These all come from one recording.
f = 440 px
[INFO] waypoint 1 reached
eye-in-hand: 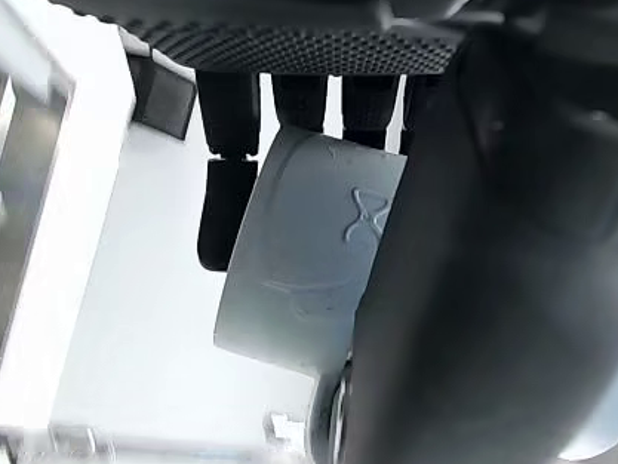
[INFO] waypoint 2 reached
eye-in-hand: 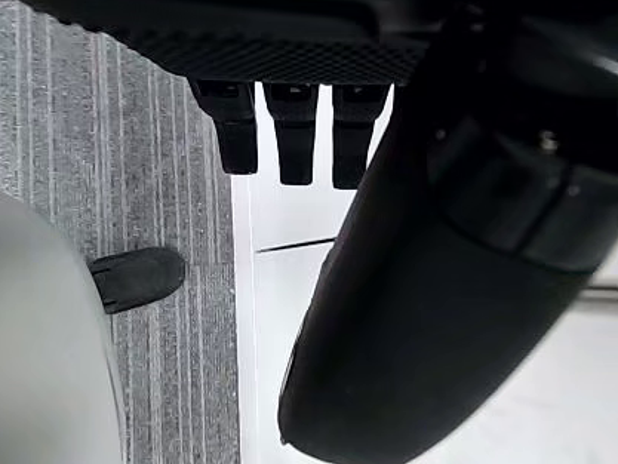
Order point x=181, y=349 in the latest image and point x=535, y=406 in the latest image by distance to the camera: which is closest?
point x=535, y=406 in the latest image
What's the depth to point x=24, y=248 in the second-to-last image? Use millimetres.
558 millimetres
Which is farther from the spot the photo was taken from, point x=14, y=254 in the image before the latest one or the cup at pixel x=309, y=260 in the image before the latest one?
point x=14, y=254 in the image before the latest one
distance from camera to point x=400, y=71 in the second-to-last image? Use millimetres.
80 millimetres
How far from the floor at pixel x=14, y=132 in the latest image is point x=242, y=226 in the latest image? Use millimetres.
282 millimetres
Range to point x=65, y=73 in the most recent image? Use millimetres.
546 millimetres
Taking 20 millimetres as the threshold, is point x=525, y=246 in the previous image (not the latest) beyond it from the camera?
yes
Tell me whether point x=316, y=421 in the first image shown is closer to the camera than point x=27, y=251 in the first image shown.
yes
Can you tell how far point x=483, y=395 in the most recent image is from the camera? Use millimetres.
61 millimetres
